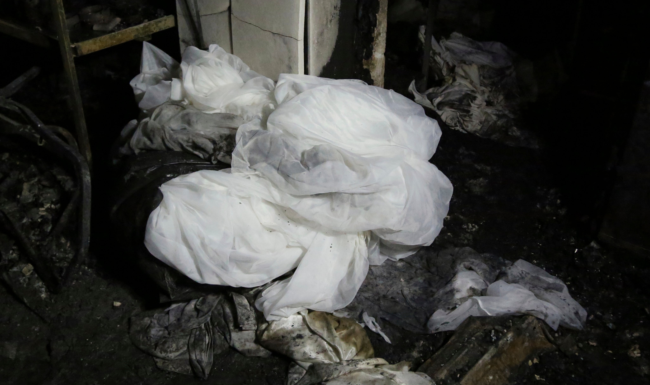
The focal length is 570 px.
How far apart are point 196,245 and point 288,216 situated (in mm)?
435

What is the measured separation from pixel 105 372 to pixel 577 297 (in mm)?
2307

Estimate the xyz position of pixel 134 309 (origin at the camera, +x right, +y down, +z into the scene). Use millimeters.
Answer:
(-945, 583, 2782)

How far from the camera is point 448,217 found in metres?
3.52

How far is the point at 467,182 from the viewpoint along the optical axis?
12.6ft

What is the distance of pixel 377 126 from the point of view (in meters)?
2.74

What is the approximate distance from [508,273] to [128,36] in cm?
239

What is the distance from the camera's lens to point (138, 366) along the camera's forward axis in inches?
98.7

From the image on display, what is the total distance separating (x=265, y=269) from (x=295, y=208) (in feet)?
0.98

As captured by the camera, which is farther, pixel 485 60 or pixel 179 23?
pixel 485 60

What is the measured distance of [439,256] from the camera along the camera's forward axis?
123 inches

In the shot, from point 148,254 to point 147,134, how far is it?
0.66m

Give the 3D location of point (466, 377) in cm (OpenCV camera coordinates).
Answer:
(58, 76, 237)

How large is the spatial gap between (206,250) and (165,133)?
2.43 feet

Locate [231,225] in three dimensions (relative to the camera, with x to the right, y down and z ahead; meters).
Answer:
(-0.39, 0.14, 2.36)

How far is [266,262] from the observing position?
246 cm

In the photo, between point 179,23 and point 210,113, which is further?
point 179,23

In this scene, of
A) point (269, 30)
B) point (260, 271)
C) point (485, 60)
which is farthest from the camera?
point (485, 60)

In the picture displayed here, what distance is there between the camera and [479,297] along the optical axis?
2717mm

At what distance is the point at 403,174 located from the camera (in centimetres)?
263

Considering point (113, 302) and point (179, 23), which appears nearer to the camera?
point (113, 302)

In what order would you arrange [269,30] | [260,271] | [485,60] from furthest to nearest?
1. [485,60]
2. [269,30]
3. [260,271]

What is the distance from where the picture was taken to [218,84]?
2.93 meters
